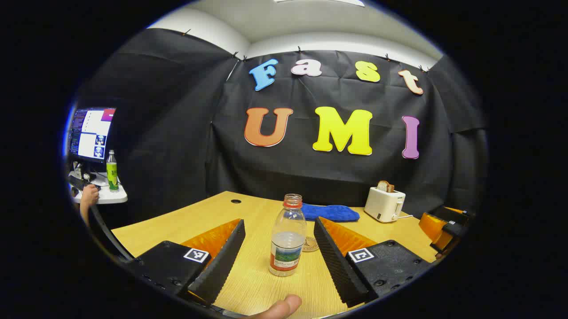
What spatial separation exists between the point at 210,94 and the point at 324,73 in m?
0.765

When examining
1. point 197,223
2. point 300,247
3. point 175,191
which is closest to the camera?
point 300,247

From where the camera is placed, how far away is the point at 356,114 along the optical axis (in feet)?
2.280

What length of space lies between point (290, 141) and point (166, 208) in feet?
2.856

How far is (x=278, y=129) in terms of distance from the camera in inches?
29.94

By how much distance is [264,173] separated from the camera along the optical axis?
30.19 inches

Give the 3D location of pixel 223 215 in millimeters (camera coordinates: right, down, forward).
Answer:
(-213, 213, 440)

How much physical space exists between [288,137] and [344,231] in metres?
0.682

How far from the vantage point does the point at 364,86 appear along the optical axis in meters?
0.685

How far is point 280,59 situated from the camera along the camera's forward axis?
774 millimetres

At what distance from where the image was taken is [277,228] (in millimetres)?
195

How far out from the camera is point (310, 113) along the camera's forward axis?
73.2 centimetres

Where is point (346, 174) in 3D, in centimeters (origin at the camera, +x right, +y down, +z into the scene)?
(33.6, 7.0, 70.4)

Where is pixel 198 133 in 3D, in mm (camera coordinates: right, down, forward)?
(-531, -211, 757)

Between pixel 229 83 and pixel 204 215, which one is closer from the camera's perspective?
pixel 204 215

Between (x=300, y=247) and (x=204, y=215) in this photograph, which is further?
(x=204, y=215)

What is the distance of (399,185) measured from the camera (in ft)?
2.104

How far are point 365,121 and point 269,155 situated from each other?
1.982 feet

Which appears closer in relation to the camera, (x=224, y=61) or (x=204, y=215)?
(x=204, y=215)

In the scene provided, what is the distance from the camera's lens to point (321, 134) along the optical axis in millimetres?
713

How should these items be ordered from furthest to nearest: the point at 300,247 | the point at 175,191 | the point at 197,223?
the point at 175,191 → the point at 197,223 → the point at 300,247

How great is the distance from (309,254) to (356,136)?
2.263 feet

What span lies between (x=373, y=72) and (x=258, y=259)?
1.305 metres
